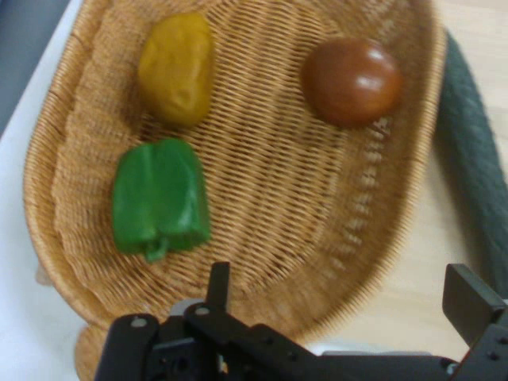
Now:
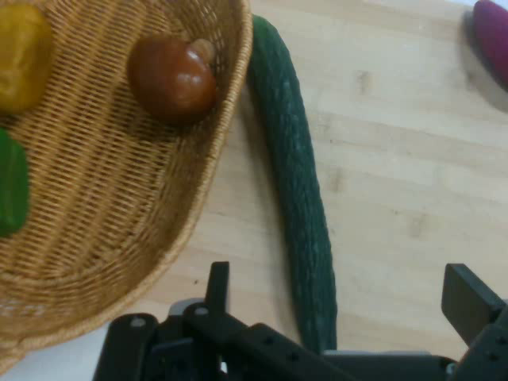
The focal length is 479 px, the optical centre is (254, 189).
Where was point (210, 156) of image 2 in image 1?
[414, 159]
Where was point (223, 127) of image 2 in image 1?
[425, 129]
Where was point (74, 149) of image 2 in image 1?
[243, 160]
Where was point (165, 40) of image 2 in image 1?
[350, 42]
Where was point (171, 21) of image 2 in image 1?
[325, 23]
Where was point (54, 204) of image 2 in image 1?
[230, 215]
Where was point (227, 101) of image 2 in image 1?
[426, 101]
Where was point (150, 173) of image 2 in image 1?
[321, 180]
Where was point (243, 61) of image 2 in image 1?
[438, 59]
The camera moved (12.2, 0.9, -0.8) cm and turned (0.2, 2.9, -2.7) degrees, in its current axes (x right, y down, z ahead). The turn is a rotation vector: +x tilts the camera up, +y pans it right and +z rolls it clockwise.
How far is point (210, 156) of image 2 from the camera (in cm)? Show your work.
Match in image 1: (414, 159)
Lens distortion: small
With the camera's turn undone = (414, 159) rotated by (-0.2, -2.9, 2.7) degrees = (389, 168)
Disparity in x = 389 - 210 = 179 px
Pixels from centre = 389 - 254 = 135 px
Depth = (focal length * move right - pixels from centre * move ahead) / disparity = (479 * 12.2 - 135 * (-0.8)) / 179 = (5843.8 - (-108)) / 179 = 5951.8 / 179 = 33.3 cm
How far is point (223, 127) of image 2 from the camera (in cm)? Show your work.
Match in image 1: (425, 129)
Lens distortion: small
With the camera's turn undone = (425, 129) rotated by (-0.2, -2.9, 2.7) degrees = (401, 139)
Disparity in x = 401 - 223 = 178 px
Pixels from centre = 401 - 254 = 147 px
Depth = (focal length * move right - pixels from centre * move ahead) / disparity = (479 * 12.2 - 147 * (-0.8)) / 178 = (5843.8 - (-117.6)) / 178 = 5961.4 / 178 = 33.5 cm
